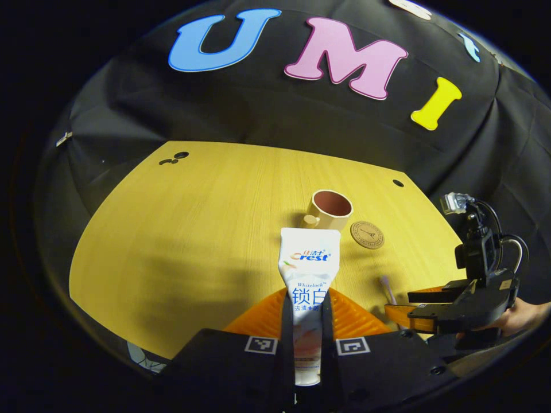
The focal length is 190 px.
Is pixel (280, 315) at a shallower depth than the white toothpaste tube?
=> Yes.
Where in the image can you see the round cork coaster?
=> (367, 234)
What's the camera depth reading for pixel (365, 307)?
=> ~24.3 centimeters.
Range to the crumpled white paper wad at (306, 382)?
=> I don't see a crumpled white paper wad.
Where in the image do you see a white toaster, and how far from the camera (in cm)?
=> This image doesn't seem to have a white toaster in it.
